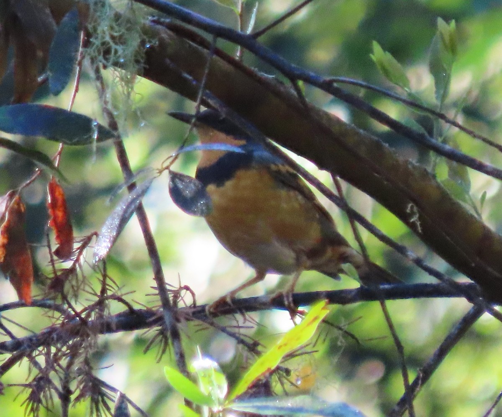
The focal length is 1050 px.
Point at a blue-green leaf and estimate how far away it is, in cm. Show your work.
Location: (63, 52)
Endpoints: (55, 95), (73, 7)
Span in pixels = sqrt((73 - 55)^2 + (95 - 7)^2) = 90 px
True span ≈ 6.6 cm
Distance = focal length * true span / span in pixels = 1050 * 6.6 / 90 = 77.0 cm
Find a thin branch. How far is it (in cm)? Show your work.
Location: (147, 236)
Endpoints: (95, 65), (188, 374)
Span in pixels = sqrt((188 - 95)^2 + (374 - 65)^2) = 323 px
True span ≈ 24.2 cm
Distance = focal length * true span / span in pixels = 1050 * 24.2 / 323 = 78.7 cm
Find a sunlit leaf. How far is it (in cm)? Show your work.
Location: (282, 347)
Endpoints: (228, 400), (326, 303)
Span in pixels = sqrt((326 - 228)^2 + (400 - 303)^2) = 138 px
True span ≈ 8.8 cm
Distance = focal length * true span / span in pixels = 1050 * 8.8 / 138 = 67.0 cm
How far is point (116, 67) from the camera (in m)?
0.84
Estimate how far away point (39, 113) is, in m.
0.75
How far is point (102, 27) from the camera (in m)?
0.82
